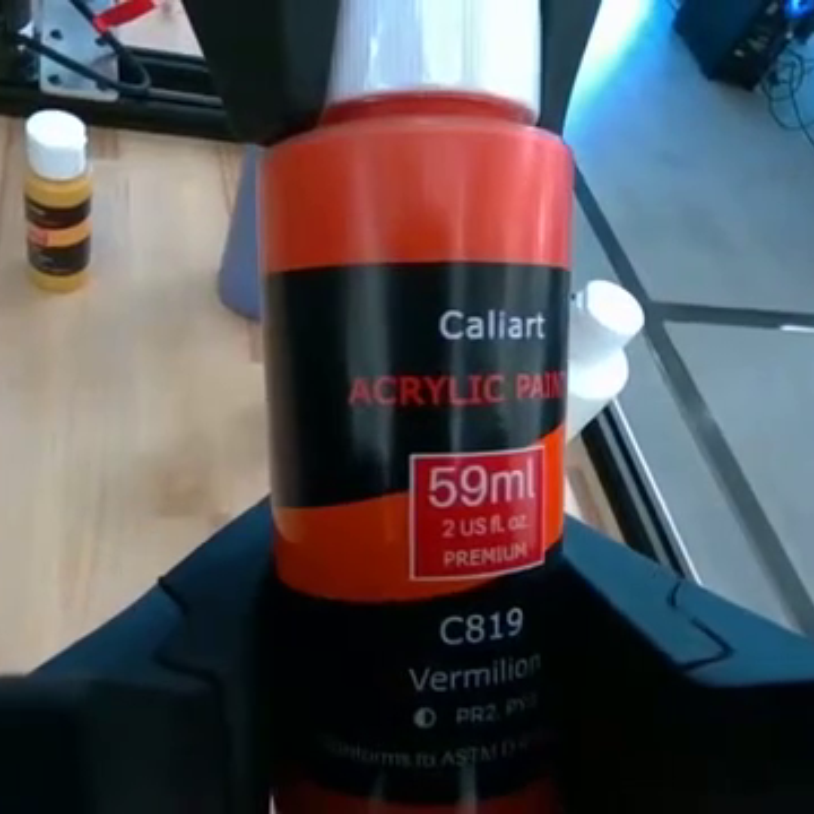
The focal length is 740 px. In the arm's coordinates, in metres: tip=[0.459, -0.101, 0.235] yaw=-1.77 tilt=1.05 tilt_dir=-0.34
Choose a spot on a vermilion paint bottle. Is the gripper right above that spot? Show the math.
Vermilion paint bottle: pixel (419, 191)
Going straight down, the gripper lands at: (413, 525)
Error right in the image ≈ -0.018 m
Error up in the image ≈ 0.002 m
Image right, in the arm's axes = (cos(yaw), sin(yaw)) = (cos(-1.77), sin(-1.77)) = (-0.198, -0.980)
Image up, in the arm's axes = (-sin(yaw), cos(yaw)) = (0.980, -0.198)
Move = error right × image right + error up × image up = -0.018 × (-0.198, -0.980) + 0.002 × (0.980, -0.198) = (0.006, 0.017) m
New position = tip + move = (0.459, -0.101) + (0.006, 0.017) = (0.465, -0.084) m
Length of the move = √(0.006² + 0.017²) = 0.018 m
Lined up (within 0.02 m)? 0.018 < 0.02, so yes
